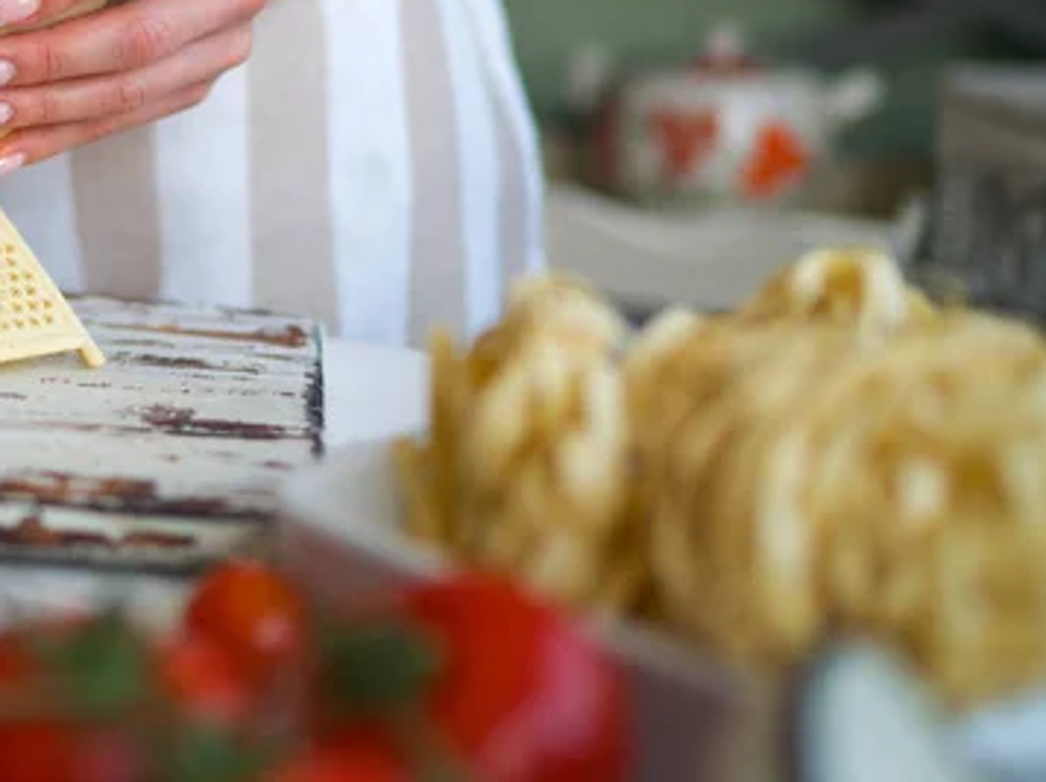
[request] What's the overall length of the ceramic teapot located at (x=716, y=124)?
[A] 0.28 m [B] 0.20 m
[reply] B
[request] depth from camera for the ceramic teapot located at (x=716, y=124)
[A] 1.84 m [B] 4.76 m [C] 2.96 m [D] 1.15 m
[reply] A
